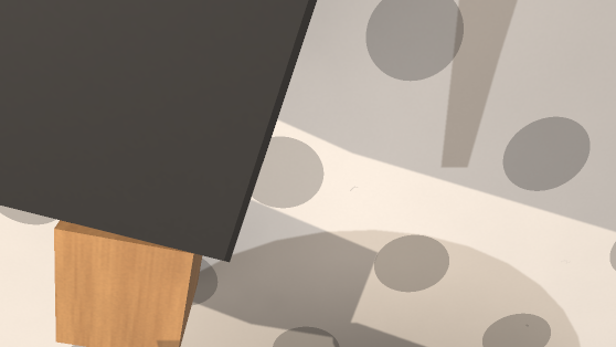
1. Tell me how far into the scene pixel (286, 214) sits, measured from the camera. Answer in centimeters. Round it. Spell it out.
Fifteen centimetres.
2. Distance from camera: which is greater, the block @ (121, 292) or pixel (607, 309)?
Pixel (607, 309).
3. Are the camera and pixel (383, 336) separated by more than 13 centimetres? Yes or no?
Yes.
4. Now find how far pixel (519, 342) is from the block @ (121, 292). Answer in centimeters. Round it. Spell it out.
Thirteen centimetres.
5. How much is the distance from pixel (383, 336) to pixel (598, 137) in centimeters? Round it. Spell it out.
Nine centimetres.
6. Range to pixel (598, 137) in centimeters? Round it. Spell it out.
Thirteen centimetres.
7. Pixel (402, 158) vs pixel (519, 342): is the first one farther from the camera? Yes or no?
No.
